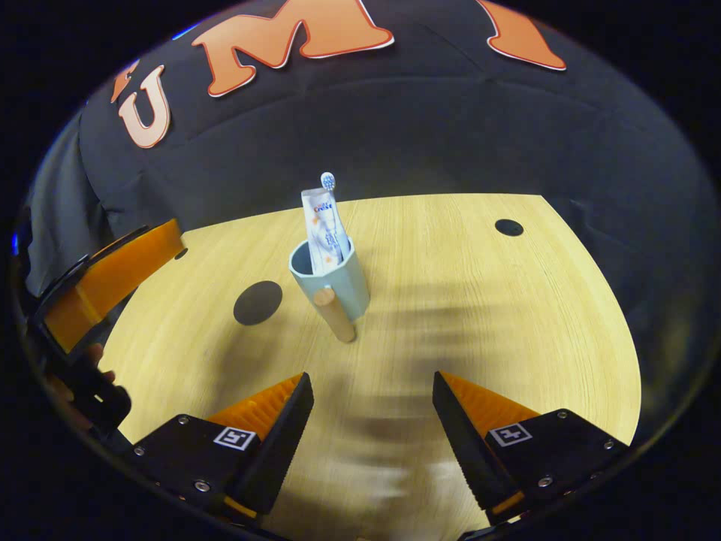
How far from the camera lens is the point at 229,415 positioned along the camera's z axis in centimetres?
8.7

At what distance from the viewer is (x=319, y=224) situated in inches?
9.73

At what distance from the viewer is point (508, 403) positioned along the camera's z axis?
3.52 inches

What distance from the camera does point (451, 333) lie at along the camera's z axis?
25.5 centimetres

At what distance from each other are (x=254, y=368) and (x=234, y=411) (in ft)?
0.680

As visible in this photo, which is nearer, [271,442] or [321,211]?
[271,442]

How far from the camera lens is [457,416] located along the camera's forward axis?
0.092m

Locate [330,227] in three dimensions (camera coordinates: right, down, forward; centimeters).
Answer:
(-3.2, -5.2, 25.1)

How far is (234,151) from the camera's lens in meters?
0.427

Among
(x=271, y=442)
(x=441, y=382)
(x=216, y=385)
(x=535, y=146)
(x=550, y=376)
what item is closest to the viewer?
(x=271, y=442)

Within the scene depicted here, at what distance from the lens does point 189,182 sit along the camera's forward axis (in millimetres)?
491

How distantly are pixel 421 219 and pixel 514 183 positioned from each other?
0.239 metres

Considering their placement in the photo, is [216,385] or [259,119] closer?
[216,385]

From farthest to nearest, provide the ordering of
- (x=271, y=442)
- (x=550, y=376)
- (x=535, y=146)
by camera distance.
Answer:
1. (x=535, y=146)
2. (x=550, y=376)
3. (x=271, y=442)

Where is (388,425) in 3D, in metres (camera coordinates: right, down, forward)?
(0.027, 0.178, 0.195)

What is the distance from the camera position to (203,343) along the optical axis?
0.322 m

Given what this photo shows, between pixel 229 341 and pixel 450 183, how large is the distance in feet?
1.711

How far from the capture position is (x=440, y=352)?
24.2 centimetres

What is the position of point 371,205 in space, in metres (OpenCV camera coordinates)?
(0.022, -0.154, 0.486)

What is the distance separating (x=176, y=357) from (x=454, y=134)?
0.680 metres

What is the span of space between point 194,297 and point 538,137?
2.562ft

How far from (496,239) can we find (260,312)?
39.7 cm

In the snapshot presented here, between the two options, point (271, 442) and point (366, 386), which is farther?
point (366, 386)
